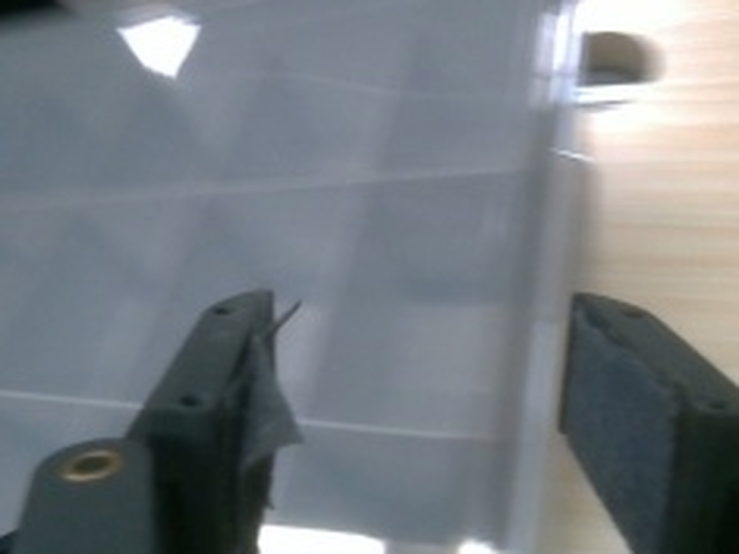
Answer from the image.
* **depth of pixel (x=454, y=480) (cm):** 20.9
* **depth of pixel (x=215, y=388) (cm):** 7.2
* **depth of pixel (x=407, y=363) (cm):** 23.7
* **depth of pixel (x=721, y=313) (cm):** 21.2
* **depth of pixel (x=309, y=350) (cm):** 25.2
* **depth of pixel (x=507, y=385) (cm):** 22.0
